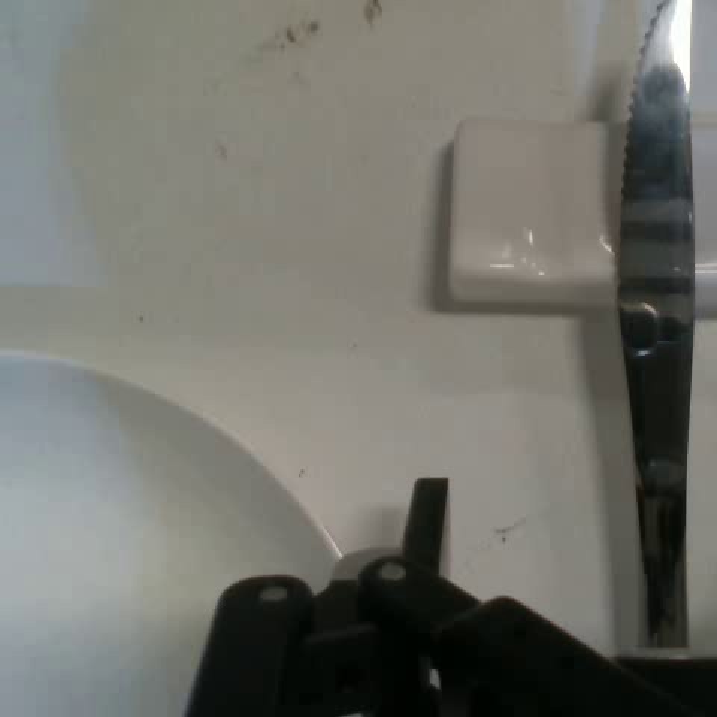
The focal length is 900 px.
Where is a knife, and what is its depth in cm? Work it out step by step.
Pixel: (657, 374)
Opposite edges: (620, 324), (692, 324)
Size in the image = 692 - 620 = 72 px
Actual size ≈ 1.6 cm
Depth = focal length * actual size / size in the image = 900 * 1.6 / 72 = 20.0 cm
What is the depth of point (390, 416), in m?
0.22
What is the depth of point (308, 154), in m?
0.23
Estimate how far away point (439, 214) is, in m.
0.23
